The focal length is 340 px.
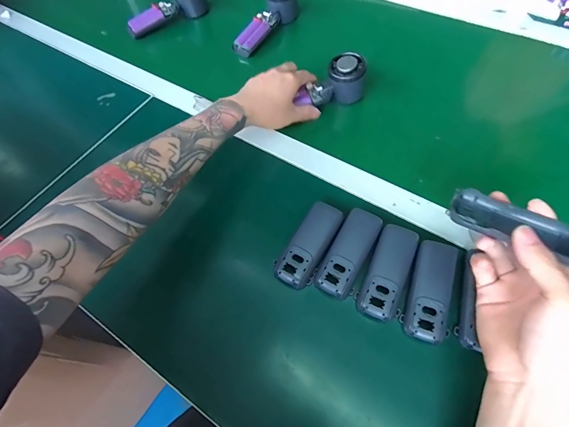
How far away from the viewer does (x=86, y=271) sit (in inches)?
11.32

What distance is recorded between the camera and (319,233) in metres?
0.400

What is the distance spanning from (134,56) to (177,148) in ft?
1.553

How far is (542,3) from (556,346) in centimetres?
63.9

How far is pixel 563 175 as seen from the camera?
79.0 cm

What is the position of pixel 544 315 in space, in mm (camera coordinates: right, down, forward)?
(189, 74, 246)

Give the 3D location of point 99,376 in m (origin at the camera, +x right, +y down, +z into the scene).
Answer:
(-0.375, 0.332, 0.686)

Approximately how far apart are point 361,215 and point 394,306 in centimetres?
11.0

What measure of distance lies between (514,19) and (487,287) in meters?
0.532

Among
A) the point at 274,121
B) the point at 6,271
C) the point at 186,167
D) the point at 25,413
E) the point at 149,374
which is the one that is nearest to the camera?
the point at 6,271

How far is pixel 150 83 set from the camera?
3.453 ft

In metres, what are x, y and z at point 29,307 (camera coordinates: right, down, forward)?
(-0.178, 0.066, 0.236)

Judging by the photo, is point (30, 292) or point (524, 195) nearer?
point (30, 292)

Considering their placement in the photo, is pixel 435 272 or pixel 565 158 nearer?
pixel 435 272

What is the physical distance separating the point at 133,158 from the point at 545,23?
70.0 cm

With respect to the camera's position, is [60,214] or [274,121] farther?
[274,121]

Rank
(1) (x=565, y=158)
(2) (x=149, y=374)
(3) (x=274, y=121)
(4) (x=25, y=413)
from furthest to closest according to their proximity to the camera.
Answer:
1. (2) (x=149, y=374)
2. (1) (x=565, y=158)
3. (4) (x=25, y=413)
4. (3) (x=274, y=121)

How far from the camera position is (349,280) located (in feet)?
1.227

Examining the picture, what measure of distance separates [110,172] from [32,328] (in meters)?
0.143

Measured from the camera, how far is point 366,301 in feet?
1.180

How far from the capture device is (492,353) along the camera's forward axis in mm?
277

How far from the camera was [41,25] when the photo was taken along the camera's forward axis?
2.602 ft

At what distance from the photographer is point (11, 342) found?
212 mm
